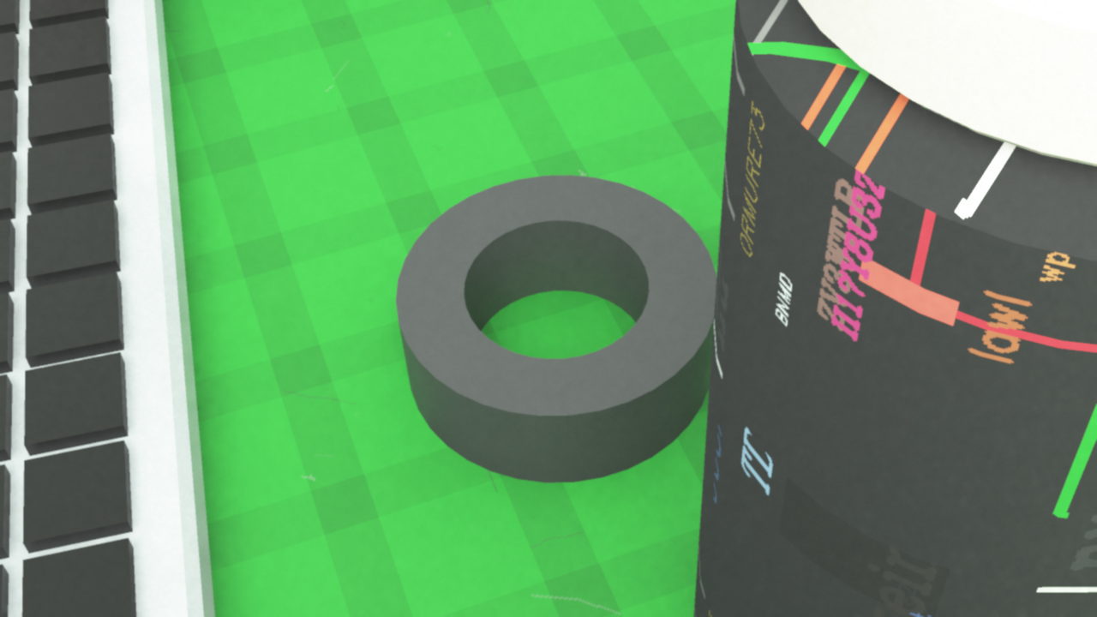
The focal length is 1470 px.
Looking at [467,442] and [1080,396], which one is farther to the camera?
[467,442]

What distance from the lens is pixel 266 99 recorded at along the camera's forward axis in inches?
12.52

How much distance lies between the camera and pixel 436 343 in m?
0.25

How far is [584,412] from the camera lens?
0.772 ft

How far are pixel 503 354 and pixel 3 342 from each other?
0.09 m

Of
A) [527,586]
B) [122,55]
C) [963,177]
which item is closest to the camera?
[963,177]

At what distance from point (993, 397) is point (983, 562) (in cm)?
2.5

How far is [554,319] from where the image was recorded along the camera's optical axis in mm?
274

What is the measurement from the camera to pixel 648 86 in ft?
1.03

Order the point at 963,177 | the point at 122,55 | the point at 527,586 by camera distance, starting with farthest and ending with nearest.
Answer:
the point at 122,55
the point at 527,586
the point at 963,177

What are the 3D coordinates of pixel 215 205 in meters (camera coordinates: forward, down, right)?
(0.297, -0.021, -0.067)

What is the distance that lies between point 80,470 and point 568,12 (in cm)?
15.8

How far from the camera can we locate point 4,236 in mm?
269

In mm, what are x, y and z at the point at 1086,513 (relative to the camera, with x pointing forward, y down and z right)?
(131, 18, 48)

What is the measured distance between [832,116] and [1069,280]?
2.2 cm

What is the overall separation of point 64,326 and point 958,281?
0.18m

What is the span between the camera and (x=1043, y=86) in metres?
0.10

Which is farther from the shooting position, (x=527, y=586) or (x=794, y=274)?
(x=527, y=586)

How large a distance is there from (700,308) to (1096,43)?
0.15 metres

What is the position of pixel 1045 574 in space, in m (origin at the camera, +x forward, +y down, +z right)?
(0.139, 0.025, 0.047)

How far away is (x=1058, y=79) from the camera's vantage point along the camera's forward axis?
0.10 m

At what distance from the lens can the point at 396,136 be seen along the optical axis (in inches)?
12.14
